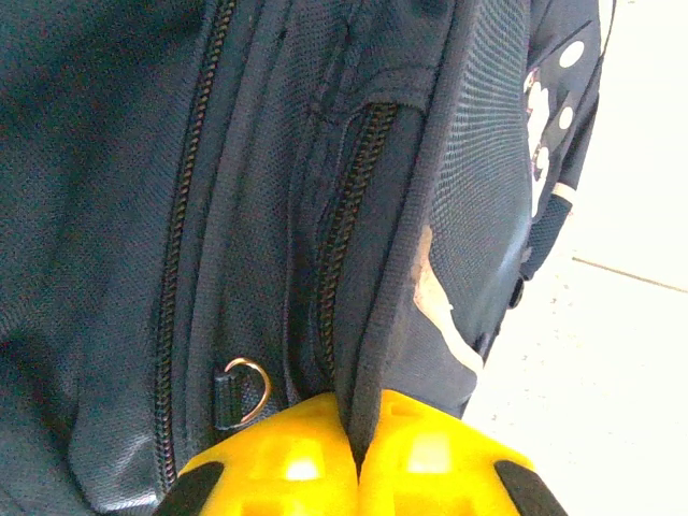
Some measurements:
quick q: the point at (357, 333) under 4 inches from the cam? Yes
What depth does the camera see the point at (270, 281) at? It's about 3.6 inches away.
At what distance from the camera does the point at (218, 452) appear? Roughly 2.6 inches from the viewpoint.
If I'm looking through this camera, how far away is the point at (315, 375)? Somewhere near 3.6 inches.
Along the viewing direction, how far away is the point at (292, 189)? The camera is 3.4 inches from the point at (292, 189).
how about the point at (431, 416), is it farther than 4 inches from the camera No
